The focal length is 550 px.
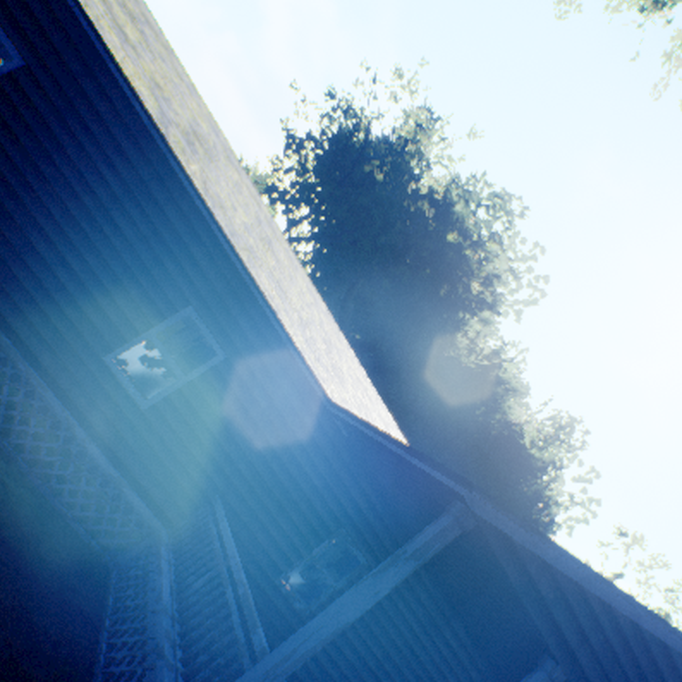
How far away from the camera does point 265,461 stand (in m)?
9.91

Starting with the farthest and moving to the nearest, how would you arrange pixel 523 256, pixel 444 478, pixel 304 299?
pixel 523 256
pixel 304 299
pixel 444 478

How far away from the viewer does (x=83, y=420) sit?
898 cm

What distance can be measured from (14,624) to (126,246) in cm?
544

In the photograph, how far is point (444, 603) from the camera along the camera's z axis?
37.1 ft

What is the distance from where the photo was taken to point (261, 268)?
30.5 feet

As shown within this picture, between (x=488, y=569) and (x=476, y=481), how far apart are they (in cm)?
3906

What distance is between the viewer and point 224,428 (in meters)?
9.65

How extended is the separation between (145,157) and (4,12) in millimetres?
2442

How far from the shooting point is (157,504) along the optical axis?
9.40 metres

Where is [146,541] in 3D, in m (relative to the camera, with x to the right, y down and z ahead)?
(-3.27, 3.44, 9.39)

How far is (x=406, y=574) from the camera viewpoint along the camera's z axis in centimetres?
531

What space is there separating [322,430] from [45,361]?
4596 millimetres

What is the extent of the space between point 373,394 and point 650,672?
31.1 feet

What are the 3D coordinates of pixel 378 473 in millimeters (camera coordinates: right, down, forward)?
(661, 2261, 9143)

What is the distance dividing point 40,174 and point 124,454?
4.41 meters

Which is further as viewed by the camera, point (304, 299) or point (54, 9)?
point (304, 299)

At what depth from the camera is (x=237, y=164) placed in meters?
13.9

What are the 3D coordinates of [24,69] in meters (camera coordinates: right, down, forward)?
(-4.44, -3.81, 8.49)

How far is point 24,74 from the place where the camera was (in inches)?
334

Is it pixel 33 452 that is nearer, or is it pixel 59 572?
pixel 59 572

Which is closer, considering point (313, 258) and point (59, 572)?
point (59, 572)

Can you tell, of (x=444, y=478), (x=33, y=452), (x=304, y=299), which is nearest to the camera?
(x=444, y=478)
